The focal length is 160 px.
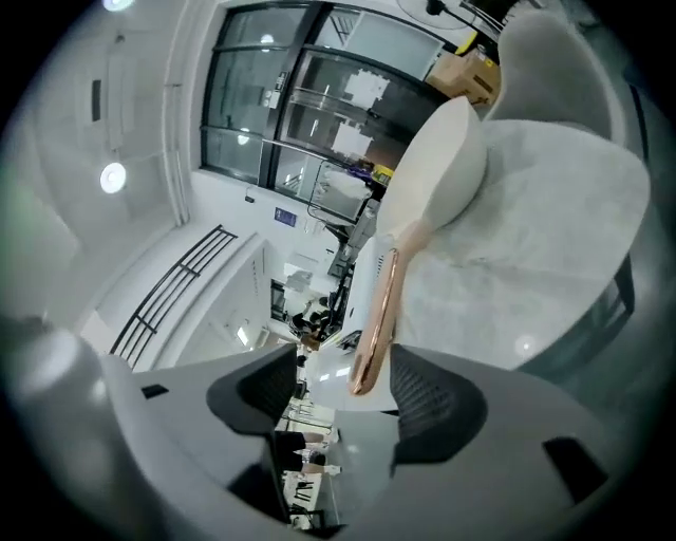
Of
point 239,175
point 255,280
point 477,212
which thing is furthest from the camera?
point 255,280

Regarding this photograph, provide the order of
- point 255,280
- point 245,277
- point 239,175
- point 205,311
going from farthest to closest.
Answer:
point 255,280
point 245,277
point 239,175
point 205,311

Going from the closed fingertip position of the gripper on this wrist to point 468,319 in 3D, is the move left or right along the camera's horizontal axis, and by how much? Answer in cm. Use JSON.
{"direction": "right", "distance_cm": 16.6}

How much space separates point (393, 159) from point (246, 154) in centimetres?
277.2

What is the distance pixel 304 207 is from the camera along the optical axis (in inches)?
111.24

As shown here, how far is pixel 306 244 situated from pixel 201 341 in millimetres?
3000

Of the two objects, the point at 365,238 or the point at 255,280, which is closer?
the point at 365,238

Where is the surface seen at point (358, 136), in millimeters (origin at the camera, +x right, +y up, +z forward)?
(264, 2031, 2023)

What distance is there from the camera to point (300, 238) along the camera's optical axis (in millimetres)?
3194

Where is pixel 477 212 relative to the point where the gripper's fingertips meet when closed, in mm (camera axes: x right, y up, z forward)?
(227, 144, 96)

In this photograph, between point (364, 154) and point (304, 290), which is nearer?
point (364, 154)

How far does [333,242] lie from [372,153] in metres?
1.73

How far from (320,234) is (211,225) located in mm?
2898

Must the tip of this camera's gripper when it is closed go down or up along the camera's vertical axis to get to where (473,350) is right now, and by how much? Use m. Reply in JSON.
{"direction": "down", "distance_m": 0.040}

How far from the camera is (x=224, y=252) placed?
279.7cm

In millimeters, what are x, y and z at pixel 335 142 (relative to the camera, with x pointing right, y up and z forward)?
(-95, 2014, 2130)

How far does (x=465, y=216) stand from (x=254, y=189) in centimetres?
340.4

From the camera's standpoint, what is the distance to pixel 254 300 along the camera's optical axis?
15.736ft

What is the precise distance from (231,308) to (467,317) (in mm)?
4500

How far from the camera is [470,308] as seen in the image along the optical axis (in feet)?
0.55

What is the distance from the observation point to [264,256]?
3.81m

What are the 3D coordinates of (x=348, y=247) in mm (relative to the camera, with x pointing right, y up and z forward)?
(114, 366, 2682)

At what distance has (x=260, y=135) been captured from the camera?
2200 millimetres

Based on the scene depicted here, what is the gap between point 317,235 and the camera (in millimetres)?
3060

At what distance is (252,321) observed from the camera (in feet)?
16.47

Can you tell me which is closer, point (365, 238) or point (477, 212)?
point (477, 212)

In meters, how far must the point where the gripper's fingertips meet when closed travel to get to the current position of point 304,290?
3.63
